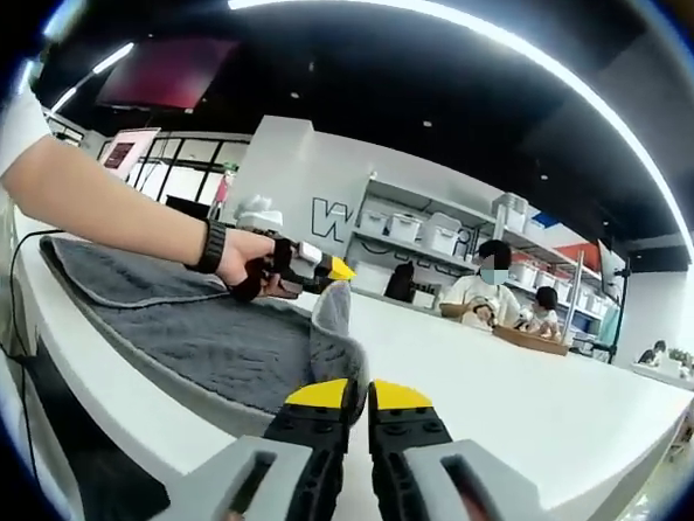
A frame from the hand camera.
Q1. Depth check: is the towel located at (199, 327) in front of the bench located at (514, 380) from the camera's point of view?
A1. Yes

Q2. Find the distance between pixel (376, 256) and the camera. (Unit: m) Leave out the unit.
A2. 2.950

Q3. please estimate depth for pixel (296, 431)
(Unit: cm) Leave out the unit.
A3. 6.5

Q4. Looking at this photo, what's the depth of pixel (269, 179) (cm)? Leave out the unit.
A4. 283.4

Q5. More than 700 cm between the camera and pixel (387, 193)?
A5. No

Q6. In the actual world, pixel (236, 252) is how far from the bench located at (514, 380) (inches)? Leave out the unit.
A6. 17.3

